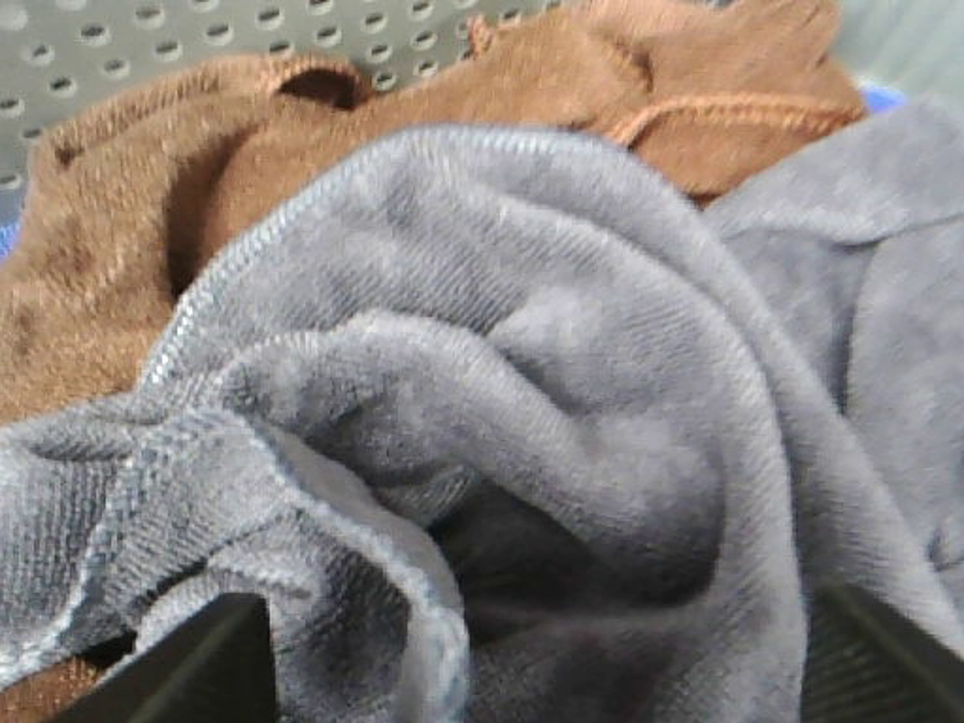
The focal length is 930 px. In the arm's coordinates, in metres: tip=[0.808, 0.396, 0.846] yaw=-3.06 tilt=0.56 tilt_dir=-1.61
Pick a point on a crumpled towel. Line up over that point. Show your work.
Crumpled towel: pixel (561, 474)
Going straight down, the gripper lands at: (517, 641)
Error right in the picture: about 0.007 m
Error up in the picture: about 0.027 m
Picture right, in the arm's axes = (cos(yaw), sin(yaw)) = (cos(-3.06), sin(-3.06)) = (-0.997, -0.082)
Picture up, in the arm's axes = (-sin(yaw), cos(yaw)) = (0.082, -0.997)
Move = error right * picture right + error up * picture up = 0.007 * (-0.997, -0.082) + 0.027 * (0.082, -0.997) = (-0.005, -0.027) m
Goal = tip + move = (0.808, 0.396) + (-0.005, -0.027) = (0.803, 0.369) m
Length of the move = sqrt((-0.005)^2 + (-0.027)^2) = 0.027 m
Lined up before moving (within 0.02 m)? 0.027 >= 0.02, so no
